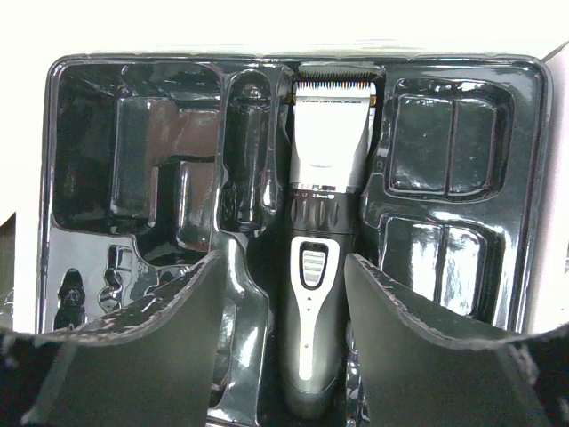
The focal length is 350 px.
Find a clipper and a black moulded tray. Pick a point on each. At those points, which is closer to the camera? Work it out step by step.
Clipper: pixel (334, 111), depth: about 17.5 cm
Black moulded tray: pixel (166, 149), depth: about 23.1 cm
Compare the depths: 17.5 < 23.1
Answer: clipper
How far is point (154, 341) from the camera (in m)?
0.07
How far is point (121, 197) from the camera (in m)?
0.24
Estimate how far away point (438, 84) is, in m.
0.15
